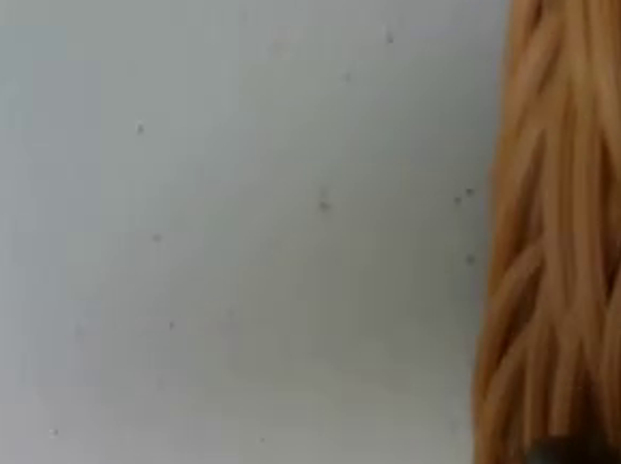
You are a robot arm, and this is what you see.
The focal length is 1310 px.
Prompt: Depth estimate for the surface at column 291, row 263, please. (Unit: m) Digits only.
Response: 0.153

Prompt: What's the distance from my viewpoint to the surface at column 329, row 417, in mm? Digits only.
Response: 161

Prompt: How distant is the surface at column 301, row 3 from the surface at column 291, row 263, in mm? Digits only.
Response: 30

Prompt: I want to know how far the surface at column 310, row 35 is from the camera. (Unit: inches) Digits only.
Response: 5.8

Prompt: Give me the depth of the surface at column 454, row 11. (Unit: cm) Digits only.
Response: 15.3

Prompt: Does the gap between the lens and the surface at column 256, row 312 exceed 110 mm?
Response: Yes.

